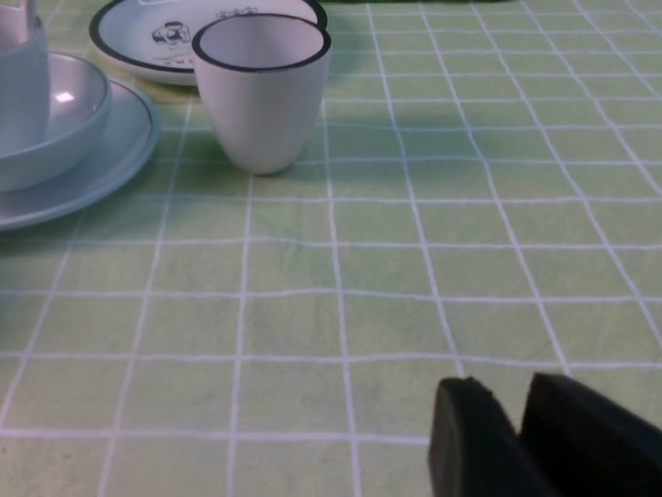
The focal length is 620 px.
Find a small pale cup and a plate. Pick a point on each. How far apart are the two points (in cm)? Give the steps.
Small pale cup: pixel (261, 52), depth ≈ 37.7 cm
Plate: pixel (141, 30), depth ≈ 53.0 cm
Gap across the image ≈ 12.5 cm
Depth gap = 53.0 − 37.7 = 15.3 cm
Distance = √(gap across the image² + depth gap²) = √(12.5² + 15.3²) = 19.8 cm
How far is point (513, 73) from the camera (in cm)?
48.0
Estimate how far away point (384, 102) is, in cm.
45.1
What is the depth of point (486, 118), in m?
0.43
